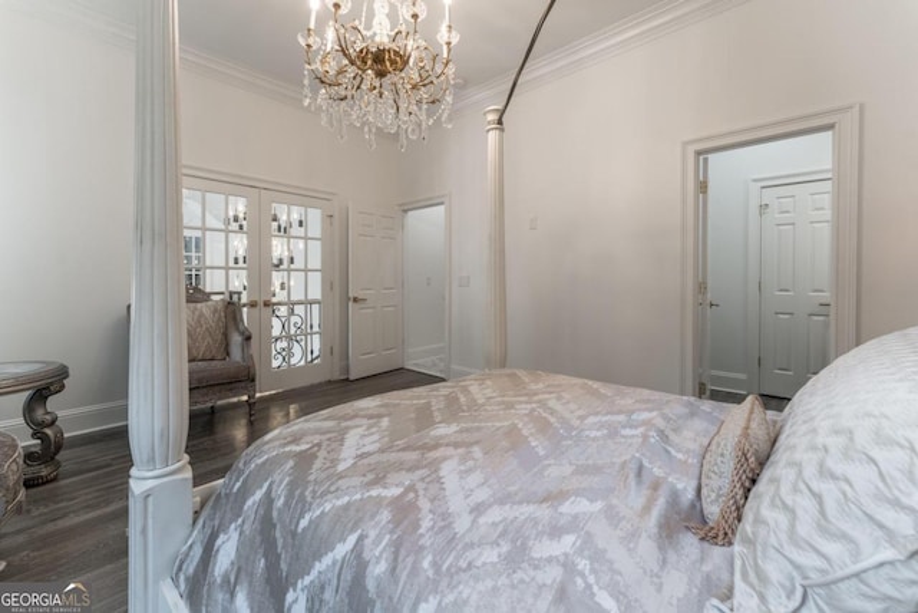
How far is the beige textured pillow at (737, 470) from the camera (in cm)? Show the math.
Edges: (760, 397), (700, 540)
Real size ~ 29.0 cm
Apparent size = sqrt((760 - 700)**2 + (540 - 397)**2) = 155 px
Focal length ~ 430 px
Depth = focal length * real size / apparent size = 430 * 29.0 / 155 = 80.5 cm
